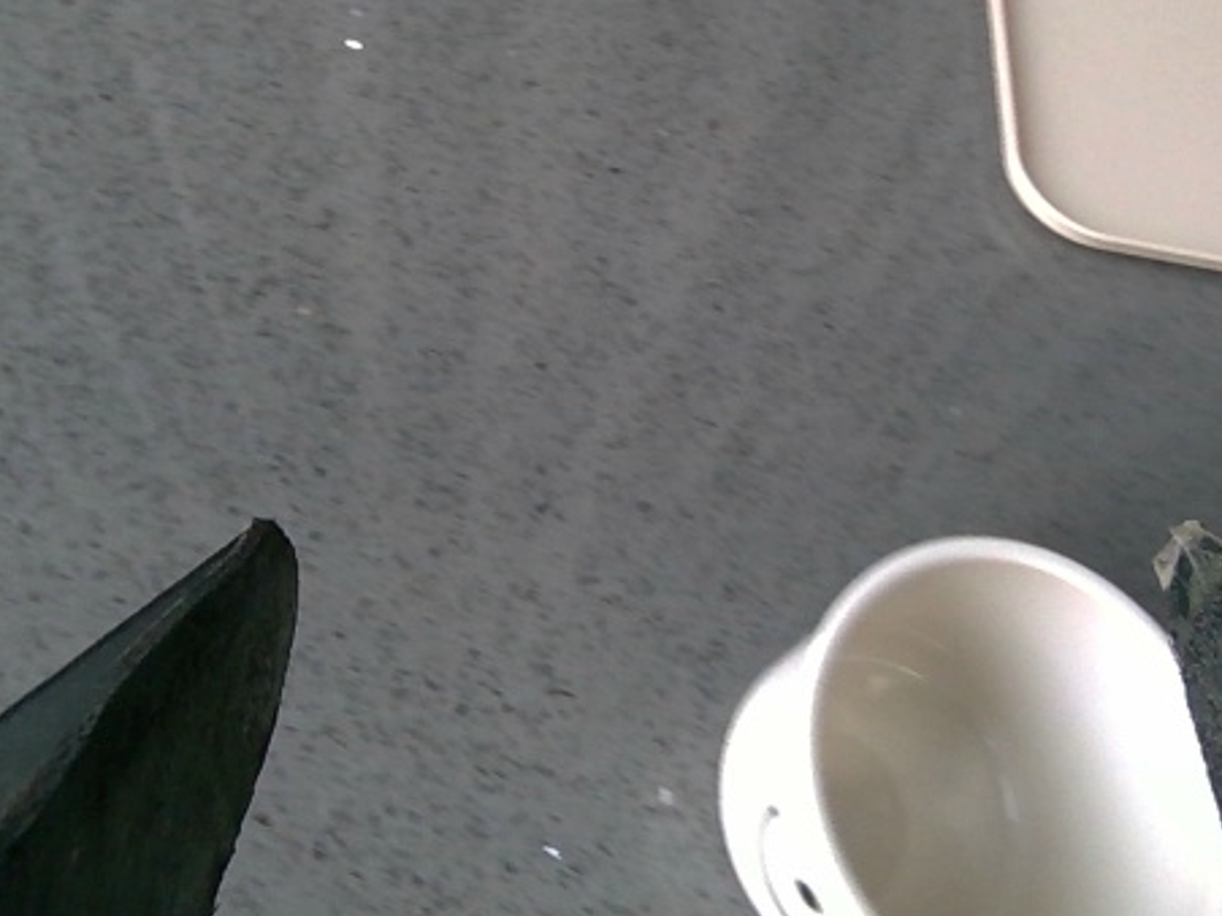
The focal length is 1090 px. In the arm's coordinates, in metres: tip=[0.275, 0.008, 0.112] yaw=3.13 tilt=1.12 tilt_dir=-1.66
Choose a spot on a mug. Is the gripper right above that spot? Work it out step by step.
Mug: pixel (982, 795)
Going straight down, the gripper lands at: (507, 864)
Error right in the picture: about 0.124 m
Error up in the picture: about 0.019 m
Picture right, in the arm's axes = (cos(yaw), sin(yaw)) = (cos(3.13), sin(3.13)) = (-1.000, 0.012)
Picture up, in the arm's axes = (-sin(yaw), cos(yaw)) = (-0.012, -1.000)
Move = error right * picture right + error up * picture up = 0.124 * (-1.000, 0.012) + 0.019 * (-0.012, -1.000) = (-0.124, -0.018) m
Goal = tip + move = (0.275, 0.008) + (-0.124, -0.018) = (0.151, -0.010) m
Length of the move = sqrt((-0.124)^2 + (-0.018)^2) = 0.125 m
Lined up (within 0.02 m)? 0.125 >= 0.02, so no
